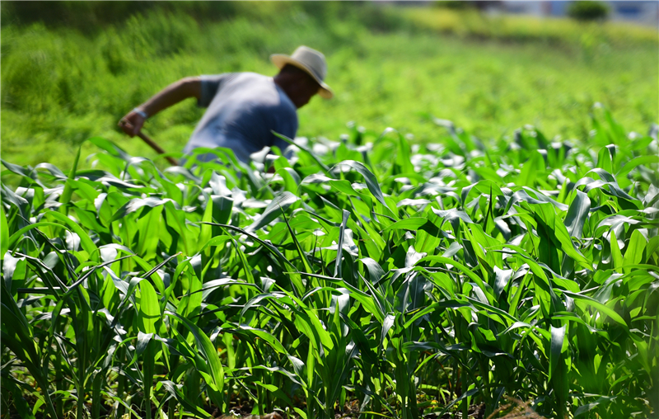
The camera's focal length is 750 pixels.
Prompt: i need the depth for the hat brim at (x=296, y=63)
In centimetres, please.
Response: 350.7 cm

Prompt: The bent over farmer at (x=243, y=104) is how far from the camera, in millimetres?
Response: 3422 mm

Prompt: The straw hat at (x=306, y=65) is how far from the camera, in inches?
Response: 138.4 in

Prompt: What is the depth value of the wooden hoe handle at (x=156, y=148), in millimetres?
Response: 3234 mm

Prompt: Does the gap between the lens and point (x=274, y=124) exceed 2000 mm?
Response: yes

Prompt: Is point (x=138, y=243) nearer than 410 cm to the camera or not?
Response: yes

